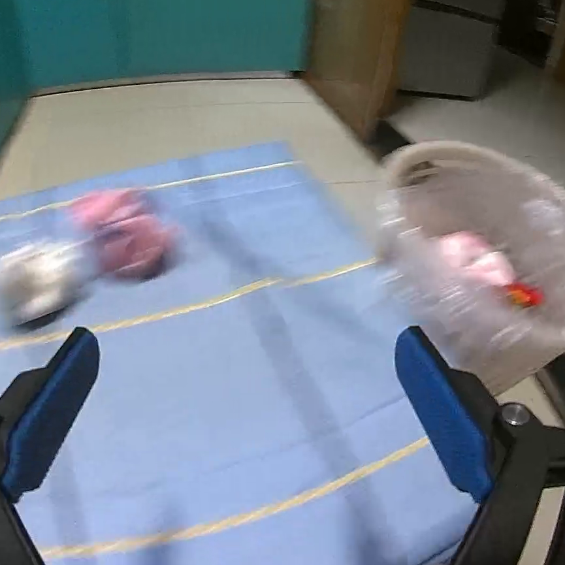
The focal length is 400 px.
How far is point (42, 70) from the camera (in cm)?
154.8
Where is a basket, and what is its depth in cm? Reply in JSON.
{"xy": [441, 187], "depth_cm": 41.1}
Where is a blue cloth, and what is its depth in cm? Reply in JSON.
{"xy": [245, 476], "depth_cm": 21.2}
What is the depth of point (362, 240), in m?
0.386
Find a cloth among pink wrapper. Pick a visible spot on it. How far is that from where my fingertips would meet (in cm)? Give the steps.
Where the fingertips would meet: at (245, 328), depth ≈ 13.1 cm
Cloth among pink wrapper: at (132, 240), depth ≈ 31.1 cm
Ahead = object depth - fingertip depth = 31.1 - 13.1 = 18.0 cm
Right of the fingertips ≈ -9.1 cm
Down from the fingertips ≈ -2.2 cm
Straight-line distance = √(ahead² + right² + down²) = √(18.0² + (-9.1)² + (-2.2)²) = 20.3 cm
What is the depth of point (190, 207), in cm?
40.5
